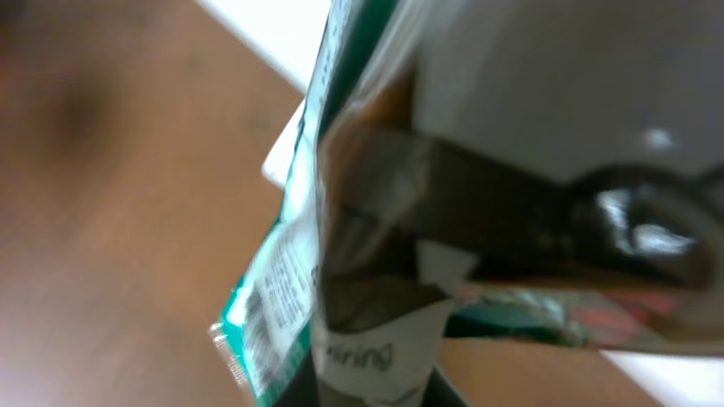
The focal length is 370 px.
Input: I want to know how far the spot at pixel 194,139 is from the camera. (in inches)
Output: about 17.5 in
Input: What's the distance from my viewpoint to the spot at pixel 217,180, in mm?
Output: about 439 mm
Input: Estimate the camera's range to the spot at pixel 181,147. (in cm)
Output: about 43.4 cm
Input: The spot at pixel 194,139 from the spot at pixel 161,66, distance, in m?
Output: about 0.107 m
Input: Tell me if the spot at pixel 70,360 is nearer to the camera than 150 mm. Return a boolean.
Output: false
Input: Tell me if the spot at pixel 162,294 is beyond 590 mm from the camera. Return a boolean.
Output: false
